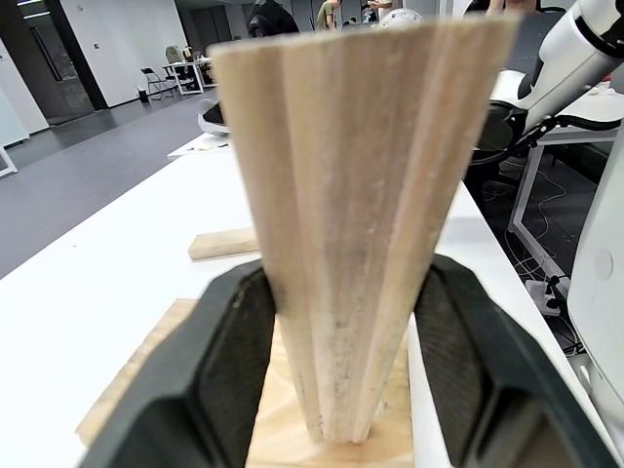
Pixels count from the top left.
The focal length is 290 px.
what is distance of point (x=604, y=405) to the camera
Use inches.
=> 9 in
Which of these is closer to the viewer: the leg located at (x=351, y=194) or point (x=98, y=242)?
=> The leg located at (x=351, y=194)
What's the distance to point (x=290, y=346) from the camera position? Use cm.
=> 10 cm
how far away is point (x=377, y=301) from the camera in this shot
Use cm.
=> 8 cm
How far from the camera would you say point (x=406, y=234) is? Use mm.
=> 66 mm
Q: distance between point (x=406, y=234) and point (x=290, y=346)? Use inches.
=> 2 in
